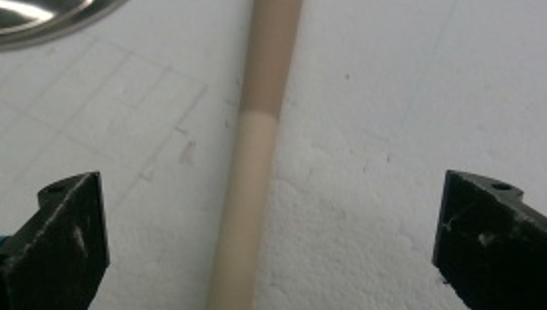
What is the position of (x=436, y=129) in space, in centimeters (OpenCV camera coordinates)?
(6.1, -1.0, 17.4)

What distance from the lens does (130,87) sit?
177 mm

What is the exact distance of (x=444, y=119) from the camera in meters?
0.177

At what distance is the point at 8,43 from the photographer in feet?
0.603

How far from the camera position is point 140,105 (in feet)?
0.565

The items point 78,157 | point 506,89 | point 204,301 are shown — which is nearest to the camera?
point 204,301

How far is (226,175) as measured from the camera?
0.158 metres

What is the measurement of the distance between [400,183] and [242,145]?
0.192 feet

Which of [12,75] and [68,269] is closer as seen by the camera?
[68,269]

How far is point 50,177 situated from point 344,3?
0.150m

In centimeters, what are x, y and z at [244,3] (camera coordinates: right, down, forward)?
(-1.4, -7.1, 20.7)

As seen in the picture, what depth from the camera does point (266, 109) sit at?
0.560ft

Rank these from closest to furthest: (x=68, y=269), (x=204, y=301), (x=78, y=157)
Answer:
(x=68, y=269)
(x=204, y=301)
(x=78, y=157)

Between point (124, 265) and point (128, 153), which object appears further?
point (128, 153)

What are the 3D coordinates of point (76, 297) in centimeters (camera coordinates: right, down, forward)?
(-3.8, 2.7, 7.8)

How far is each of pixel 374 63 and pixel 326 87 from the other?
0.025 m

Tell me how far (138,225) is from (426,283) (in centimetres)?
9.7

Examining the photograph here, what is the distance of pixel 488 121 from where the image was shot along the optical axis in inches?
7.01

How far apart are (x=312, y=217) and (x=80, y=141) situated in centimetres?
9.2

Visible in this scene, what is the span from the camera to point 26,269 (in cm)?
6.2

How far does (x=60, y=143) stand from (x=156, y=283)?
0.069 meters

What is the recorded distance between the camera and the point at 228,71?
18.4 cm
